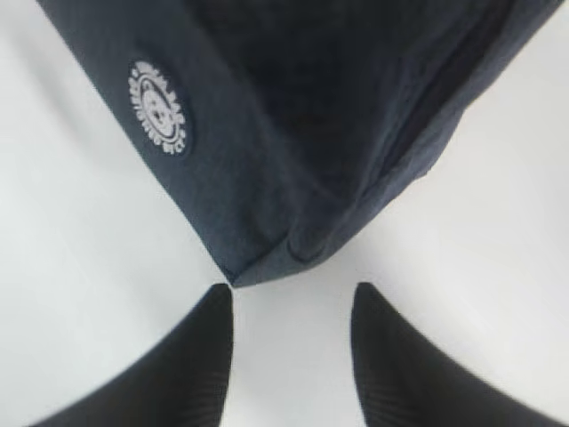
**Depth to the spot at pixel <281, 371>, please. Tell me briefly.**
8.1 inches or so.

**What's the camera's distance to the spot at pixel <144, 247>? Tell me briefly.**
Close to 8.5 inches.

**In this image, which is closer: the spot at pixel <124, 412> or the spot at pixel <47, 297>? Answer in a sentence.**
The spot at pixel <124, 412> is nearer the lens.

**Work out how far the spot at pixel <190, 272> is from the camera's viewpoint. Tell me briefly.**
8.4 inches, roughly.

**Depth estimate for the spot at pixel <96, 263>, please. Tell me briefly.**
Looks like 8.4 inches.

**What depth would a depth sensor at the camera report for the spot at pixel <104, 363>? Answer in a sentence.**
That's 8.1 inches.

